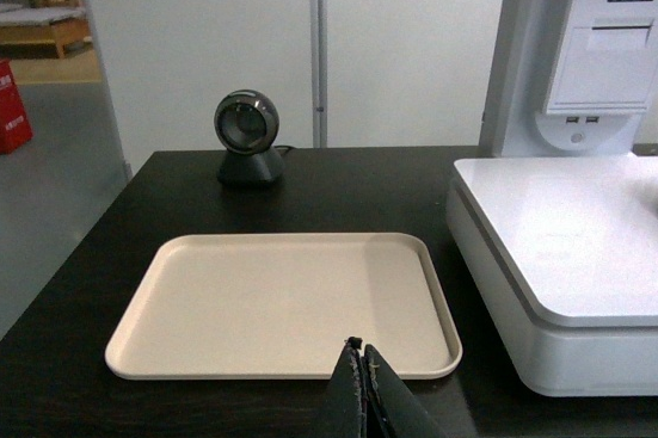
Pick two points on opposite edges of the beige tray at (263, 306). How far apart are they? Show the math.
Real size ~ 30.2 cm
Edge pixels: (127, 307), (445, 305)
Size in the image = sqrt((445 - 127)**2 + (307 - 305)**2) = 318 px
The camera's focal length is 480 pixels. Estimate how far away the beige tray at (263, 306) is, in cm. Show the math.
Depth = focal length * real size / size in the image = 480 * 30.2 / 318 = 45.6 cm
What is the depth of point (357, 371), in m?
0.088
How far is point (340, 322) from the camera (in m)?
0.450
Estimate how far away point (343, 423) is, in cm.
7.6
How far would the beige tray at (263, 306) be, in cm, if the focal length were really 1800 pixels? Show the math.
Depth = focal length * real size / size in the image = 1800 * 30.2 / 318 = 170.9 cm
